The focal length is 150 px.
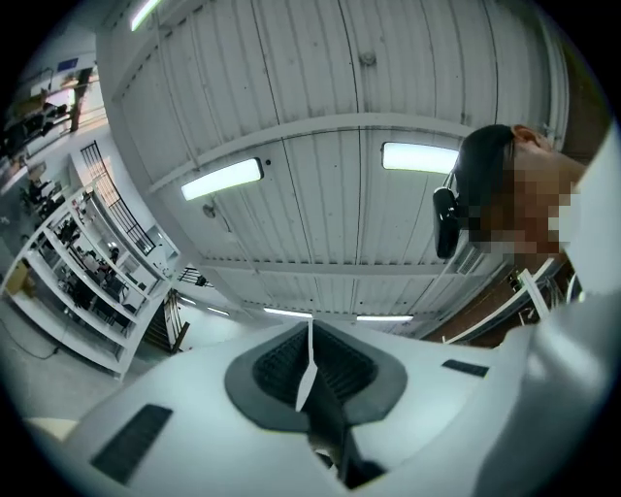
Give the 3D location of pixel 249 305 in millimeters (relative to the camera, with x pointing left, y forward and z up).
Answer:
(1934, 4363, -1817)

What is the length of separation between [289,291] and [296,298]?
351 millimetres

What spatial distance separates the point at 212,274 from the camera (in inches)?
131.43

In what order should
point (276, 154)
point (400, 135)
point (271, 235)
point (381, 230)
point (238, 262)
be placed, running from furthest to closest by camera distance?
point (238, 262) → point (271, 235) → point (381, 230) → point (276, 154) → point (400, 135)

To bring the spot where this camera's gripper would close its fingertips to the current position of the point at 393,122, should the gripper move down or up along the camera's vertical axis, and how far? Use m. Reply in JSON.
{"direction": "up", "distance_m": 1.035}

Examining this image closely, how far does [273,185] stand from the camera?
163.4 centimetres

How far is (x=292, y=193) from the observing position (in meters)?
1.669

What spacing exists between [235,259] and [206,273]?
1.113 m

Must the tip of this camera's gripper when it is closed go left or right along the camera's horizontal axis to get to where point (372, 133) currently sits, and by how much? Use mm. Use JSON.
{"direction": "right", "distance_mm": 562}

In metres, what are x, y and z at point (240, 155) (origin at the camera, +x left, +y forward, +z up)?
(0.787, 1.402, 1.052)

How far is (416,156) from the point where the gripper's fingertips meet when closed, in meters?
1.301

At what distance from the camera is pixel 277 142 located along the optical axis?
1.273 m

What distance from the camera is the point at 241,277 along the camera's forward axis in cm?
332.1

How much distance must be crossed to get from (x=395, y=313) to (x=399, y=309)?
0.756ft

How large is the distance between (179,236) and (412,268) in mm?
4447

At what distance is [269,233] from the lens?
218.7 centimetres

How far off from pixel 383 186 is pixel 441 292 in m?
2.797

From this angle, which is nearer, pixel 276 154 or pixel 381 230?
pixel 276 154

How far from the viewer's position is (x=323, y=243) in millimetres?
2142

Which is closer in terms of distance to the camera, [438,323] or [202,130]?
[202,130]

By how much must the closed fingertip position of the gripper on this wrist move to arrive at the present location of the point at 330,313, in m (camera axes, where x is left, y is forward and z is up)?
(-0.564, 3.801, -1.753)

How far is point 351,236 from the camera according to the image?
6.448 feet

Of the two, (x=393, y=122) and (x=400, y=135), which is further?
(x=400, y=135)

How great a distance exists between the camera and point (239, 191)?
1.748 m

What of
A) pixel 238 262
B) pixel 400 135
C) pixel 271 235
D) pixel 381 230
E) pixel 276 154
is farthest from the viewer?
pixel 238 262

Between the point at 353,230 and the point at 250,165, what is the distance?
1.418 m

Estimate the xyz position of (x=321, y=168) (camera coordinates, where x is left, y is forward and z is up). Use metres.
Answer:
(-0.121, 1.412, 0.839)
